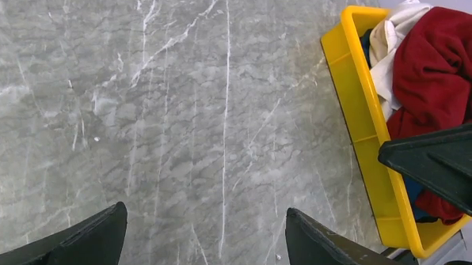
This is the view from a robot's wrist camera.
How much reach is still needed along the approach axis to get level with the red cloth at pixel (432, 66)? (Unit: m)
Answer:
~0.283 m
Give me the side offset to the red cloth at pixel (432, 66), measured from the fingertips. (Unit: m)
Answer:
0.279 m to the right
